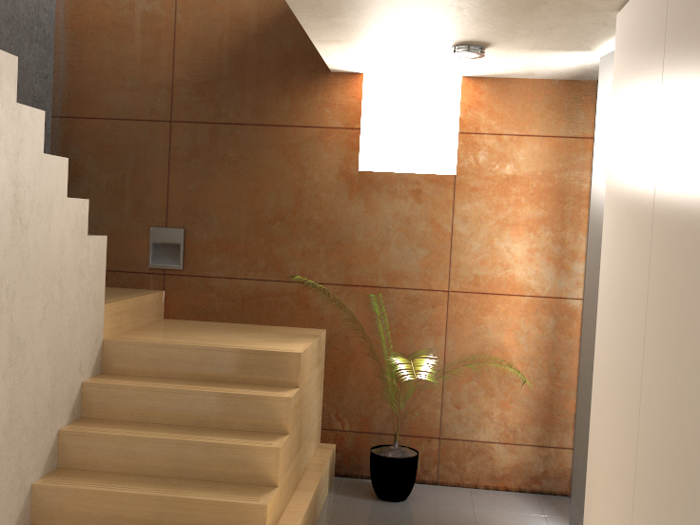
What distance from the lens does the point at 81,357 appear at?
4124 mm

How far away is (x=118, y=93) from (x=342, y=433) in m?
2.58

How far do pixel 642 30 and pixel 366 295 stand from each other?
263 cm

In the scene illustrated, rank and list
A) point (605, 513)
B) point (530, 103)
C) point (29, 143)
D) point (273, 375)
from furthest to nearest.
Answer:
point (530, 103) → point (273, 375) → point (29, 143) → point (605, 513)

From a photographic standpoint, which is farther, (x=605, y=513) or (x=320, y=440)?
(x=320, y=440)

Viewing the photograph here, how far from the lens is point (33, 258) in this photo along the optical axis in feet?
11.7

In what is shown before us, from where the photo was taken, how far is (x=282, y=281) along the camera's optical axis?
17.4 feet

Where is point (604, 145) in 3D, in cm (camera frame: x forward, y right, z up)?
(415, 125, 58)

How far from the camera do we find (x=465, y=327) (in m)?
5.20

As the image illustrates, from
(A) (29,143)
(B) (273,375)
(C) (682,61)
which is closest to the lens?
(C) (682,61)

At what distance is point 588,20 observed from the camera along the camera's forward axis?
367 centimetres

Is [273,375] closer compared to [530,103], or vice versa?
[273,375]

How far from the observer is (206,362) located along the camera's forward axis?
434 centimetres

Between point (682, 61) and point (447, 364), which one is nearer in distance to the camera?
point (682, 61)

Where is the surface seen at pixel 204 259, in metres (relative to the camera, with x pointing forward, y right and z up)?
(5.34, -0.92, 0.02)

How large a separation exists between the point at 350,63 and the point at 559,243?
165 centimetres

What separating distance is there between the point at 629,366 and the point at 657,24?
116 cm

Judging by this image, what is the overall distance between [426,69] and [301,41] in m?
0.82

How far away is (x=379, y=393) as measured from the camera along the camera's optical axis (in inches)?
207

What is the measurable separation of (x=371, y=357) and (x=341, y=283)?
492 mm

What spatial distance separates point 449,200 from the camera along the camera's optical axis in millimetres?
5177

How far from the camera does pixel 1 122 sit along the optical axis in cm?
324

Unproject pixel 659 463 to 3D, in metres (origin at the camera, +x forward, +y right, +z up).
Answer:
(2.50, 0.91, -0.59)
